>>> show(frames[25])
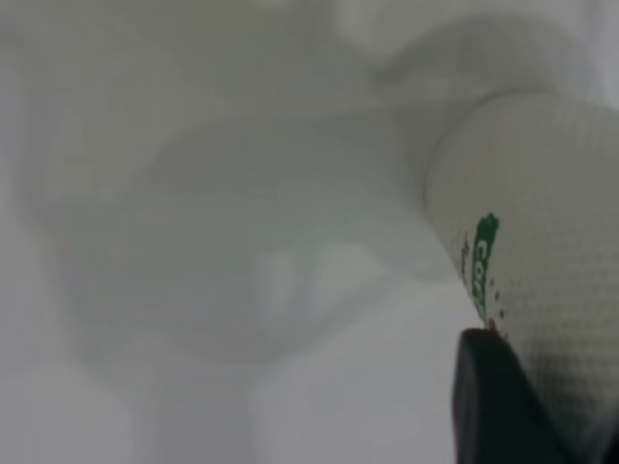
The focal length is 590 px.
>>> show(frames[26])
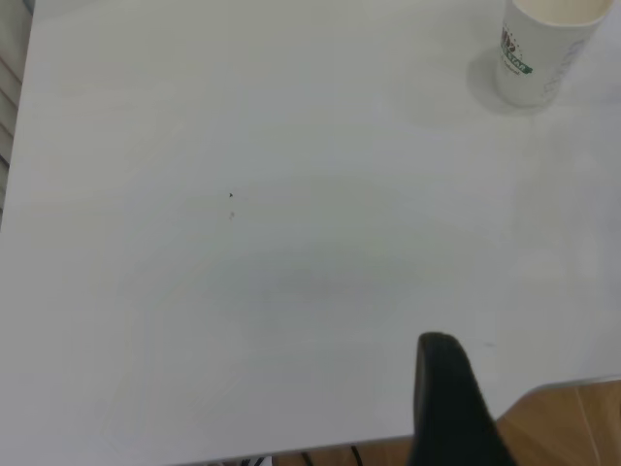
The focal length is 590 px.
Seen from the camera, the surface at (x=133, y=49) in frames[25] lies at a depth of 180mm.
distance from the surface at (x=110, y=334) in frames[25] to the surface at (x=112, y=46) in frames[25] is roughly 105mm
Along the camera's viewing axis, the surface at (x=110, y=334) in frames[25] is 224mm out.
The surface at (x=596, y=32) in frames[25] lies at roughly 205mm from the camera.
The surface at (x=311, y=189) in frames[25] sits 212mm from the camera.
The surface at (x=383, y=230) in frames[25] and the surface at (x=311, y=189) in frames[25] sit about 34mm from each other.
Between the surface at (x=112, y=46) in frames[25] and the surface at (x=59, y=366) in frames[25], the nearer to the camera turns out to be the surface at (x=112, y=46) in frames[25].
